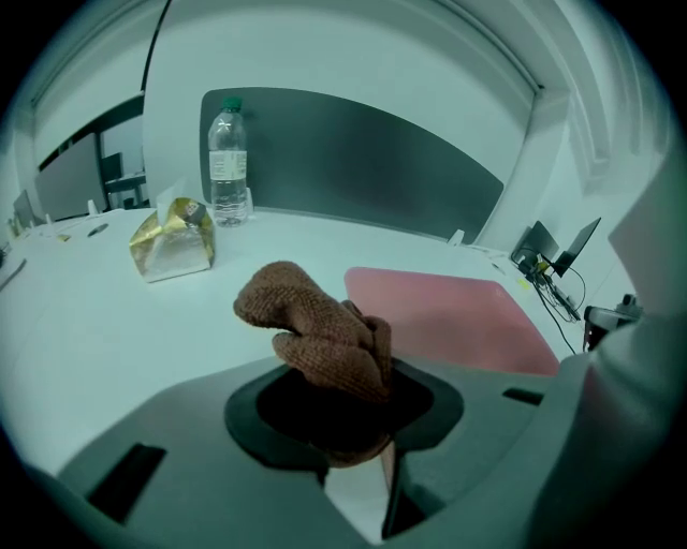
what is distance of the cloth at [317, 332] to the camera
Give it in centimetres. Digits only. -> 7.1
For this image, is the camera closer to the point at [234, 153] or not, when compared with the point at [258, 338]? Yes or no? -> No.
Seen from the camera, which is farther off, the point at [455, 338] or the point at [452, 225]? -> point at [452, 225]
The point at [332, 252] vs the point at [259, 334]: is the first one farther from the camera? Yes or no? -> Yes.
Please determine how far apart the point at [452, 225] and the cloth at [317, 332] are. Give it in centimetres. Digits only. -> 51.2
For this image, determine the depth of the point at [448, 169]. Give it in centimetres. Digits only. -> 30.7
